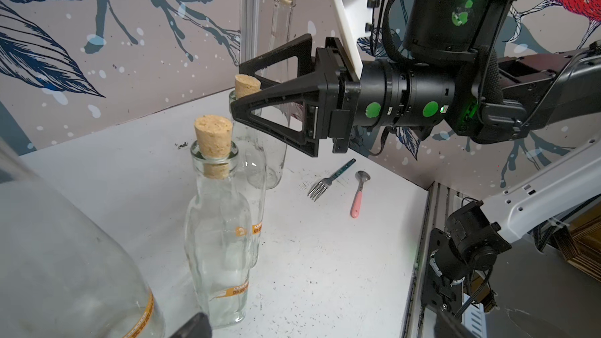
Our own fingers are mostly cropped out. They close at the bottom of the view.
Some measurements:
Tell me whether the large bottle at pixel (x=80, y=275) sits left of the fingers. -> yep
By how much should the gripper move forward to bring its tips level with the large bottle at pixel (x=80, y=275)? Use cm. -> 4.9 centimeters
